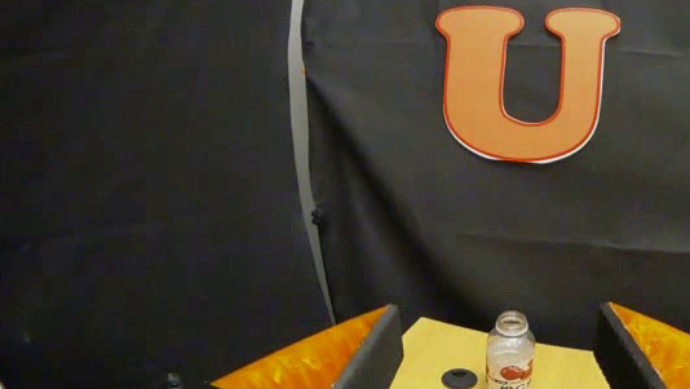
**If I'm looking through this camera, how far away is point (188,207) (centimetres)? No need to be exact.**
73 cm

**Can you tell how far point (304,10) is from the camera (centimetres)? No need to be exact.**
78 cm

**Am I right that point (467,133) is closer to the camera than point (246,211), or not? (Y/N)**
Y

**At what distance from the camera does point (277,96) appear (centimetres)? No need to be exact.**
79 cm

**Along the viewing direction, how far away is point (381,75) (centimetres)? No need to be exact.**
73 cm

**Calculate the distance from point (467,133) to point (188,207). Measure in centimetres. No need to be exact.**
53 cm

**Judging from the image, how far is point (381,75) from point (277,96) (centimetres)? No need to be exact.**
21 cm

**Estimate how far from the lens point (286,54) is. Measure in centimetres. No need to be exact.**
78 cm

